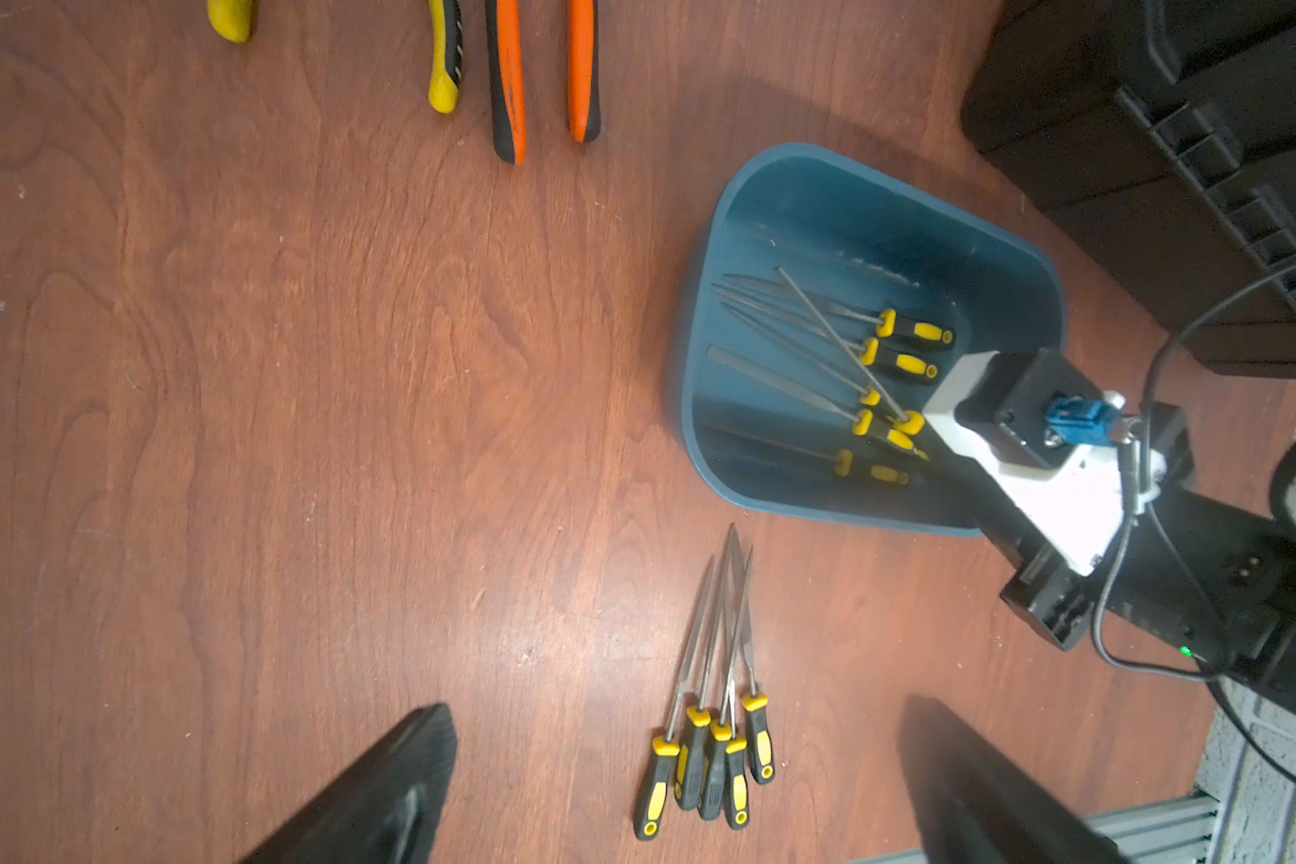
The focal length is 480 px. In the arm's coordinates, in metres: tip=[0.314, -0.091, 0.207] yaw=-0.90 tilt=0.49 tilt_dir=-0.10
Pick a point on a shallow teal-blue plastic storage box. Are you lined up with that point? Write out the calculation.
Shallow teal-blue plastic storage box: pixel (880, 247)
Spot straight below the gripper: (563, 490)
Error right in the picture ≈ 0.196 m
Error up in the picture ≈ 0.136 m
Picture right, in the arm's axes = (cos(yaw), sin(yaw)) = (cos(-0.90), sin(-0.90)) = (0.622, -0.783)
Picture up, in the arm's axes = (-sin(yaw), cos(yaw)) = (0.783, 0.622)
Move = error right * picture right + error up * picture up = 0.196 * (0.622, -0.783) + 0.136 * (0.783, 0.622) = (0.228, -0.069) m
New position = tip + move = (0.314, -0.091) + (0.228, -0.069) = (0.542, -0.160) m
Distance to move = sqrt(0.228^2 + (-0.069)^2) = 0.238 m
Lined up (within 0.02 m)? 0.238 >= 0.02, so no
